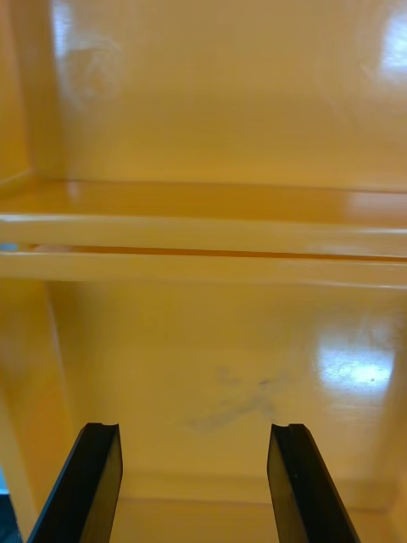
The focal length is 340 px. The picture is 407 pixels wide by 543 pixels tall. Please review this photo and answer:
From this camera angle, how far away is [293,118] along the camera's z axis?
187 millimetres

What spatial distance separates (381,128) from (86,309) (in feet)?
0.73

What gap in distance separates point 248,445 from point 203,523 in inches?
3.95

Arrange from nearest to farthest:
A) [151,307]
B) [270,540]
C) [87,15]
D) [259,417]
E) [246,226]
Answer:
[246,226], [87,15], [151,307], [259,417], [270,540]

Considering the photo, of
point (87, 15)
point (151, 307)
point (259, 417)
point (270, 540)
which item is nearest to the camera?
point (87, 15)

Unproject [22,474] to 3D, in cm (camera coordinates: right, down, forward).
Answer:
(-11.6, 13.5, 22.0)

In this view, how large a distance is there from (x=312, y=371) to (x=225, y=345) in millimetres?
73

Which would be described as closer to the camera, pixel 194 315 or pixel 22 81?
pixel 22 81

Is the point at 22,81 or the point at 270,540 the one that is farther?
the point at 270,540

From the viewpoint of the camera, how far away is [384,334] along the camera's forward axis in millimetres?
245

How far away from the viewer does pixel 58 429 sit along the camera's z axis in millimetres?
267

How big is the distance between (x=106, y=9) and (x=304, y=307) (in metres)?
0.21

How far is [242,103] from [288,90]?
0.085 feet

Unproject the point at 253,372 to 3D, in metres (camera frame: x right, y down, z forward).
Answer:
(0.045, 0.079, 0.261)

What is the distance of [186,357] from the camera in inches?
10.11

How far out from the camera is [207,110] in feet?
0.61

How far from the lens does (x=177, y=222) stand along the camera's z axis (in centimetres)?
14.9

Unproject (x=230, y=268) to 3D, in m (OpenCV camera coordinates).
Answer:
(0.016, -0.001, 0.156)

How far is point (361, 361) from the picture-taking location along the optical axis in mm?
255

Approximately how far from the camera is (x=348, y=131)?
18.9 cm

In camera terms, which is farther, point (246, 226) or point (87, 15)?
point (87, 15)

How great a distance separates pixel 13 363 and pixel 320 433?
250mm

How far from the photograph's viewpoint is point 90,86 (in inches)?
7.21
